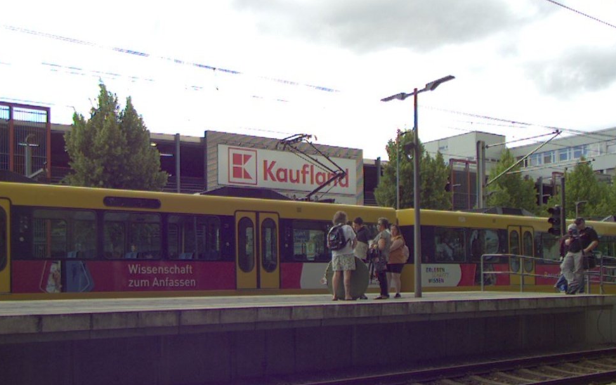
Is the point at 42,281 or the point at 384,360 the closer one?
the point at 384,360

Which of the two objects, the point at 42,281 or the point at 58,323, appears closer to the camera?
the point at 58,323

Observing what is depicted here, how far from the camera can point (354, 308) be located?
966cm

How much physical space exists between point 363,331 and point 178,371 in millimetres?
3560

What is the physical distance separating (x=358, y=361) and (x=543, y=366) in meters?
2.99

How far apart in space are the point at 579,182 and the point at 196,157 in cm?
3365

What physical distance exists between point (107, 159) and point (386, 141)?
22888 mm

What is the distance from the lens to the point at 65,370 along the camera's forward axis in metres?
7.31

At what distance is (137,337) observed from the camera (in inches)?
314

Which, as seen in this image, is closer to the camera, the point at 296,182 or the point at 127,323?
the point at 127,323

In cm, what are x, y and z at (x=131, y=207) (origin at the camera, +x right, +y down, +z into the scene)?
(-427, 32, 1475)

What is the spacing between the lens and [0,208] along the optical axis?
12845 mm

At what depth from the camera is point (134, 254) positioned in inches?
579

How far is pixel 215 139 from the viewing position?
153ft

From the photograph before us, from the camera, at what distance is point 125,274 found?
47.7 feet

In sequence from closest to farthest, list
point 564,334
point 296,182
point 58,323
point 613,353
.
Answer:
point 58,323, point 613,353, point 564,334, point 296,182

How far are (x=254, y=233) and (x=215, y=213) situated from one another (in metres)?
1.29

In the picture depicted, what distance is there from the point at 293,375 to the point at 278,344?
550 mm

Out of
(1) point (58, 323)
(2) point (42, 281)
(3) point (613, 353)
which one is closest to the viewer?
(1) point (58, 323)

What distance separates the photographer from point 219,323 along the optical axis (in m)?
8.11

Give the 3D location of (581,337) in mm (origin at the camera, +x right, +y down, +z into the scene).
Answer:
(5964, 3138, 14704)

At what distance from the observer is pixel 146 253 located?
51.0 feet

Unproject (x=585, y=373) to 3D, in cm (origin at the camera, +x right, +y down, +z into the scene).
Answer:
(390, 251, 943)
